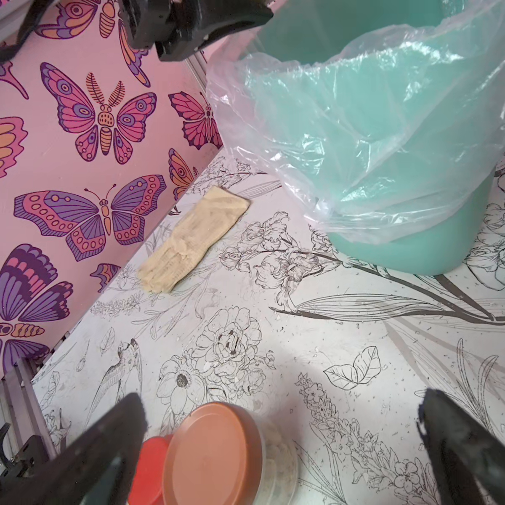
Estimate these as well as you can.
- Which of right or left would make the claim 'the jar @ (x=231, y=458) isn't on the gripper's ___' a lie, judging by the camera view?
- left
- Where should a robot be, left or right of the teal bin @ (x=371, y=97), to pull it away from the side edge of the picture it's nearest?
- left
- If the jar were moved farther out on its current side of the gripper, which way would it go in the image, right or left?
- left
